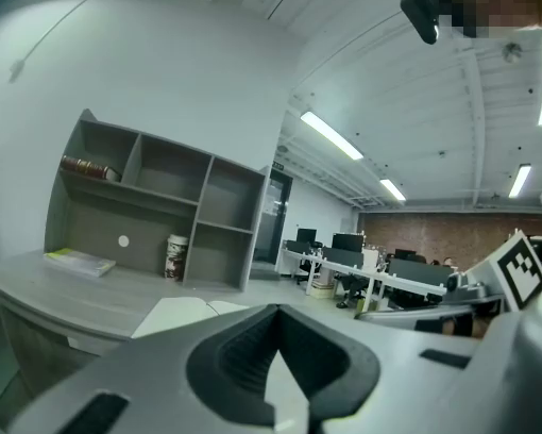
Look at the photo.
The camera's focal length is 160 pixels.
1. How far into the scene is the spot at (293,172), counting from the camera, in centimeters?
Close to 364.2 cm.
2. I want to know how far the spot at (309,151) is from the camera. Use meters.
The spot at (309,151) sits about 2.874 m away.
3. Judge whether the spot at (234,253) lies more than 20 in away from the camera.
Yes.
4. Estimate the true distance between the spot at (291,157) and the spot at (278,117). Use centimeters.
About 254.1 cm, straight-line.
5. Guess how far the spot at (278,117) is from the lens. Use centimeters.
It's 94.8 cm away.
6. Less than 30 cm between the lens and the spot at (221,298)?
No.
